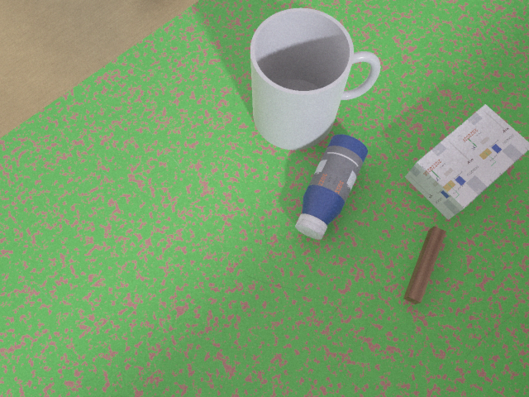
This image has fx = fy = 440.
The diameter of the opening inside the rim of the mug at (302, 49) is 0.088m.
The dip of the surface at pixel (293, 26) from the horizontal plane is 90 deg.
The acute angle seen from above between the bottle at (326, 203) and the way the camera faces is 26 deg.
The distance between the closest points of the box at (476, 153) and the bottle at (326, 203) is 0.048m.
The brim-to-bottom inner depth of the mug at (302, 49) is 0.112m.
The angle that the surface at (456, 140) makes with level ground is 0 deg.
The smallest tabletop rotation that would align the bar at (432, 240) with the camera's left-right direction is 64 deg.
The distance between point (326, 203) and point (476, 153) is 0.166m.
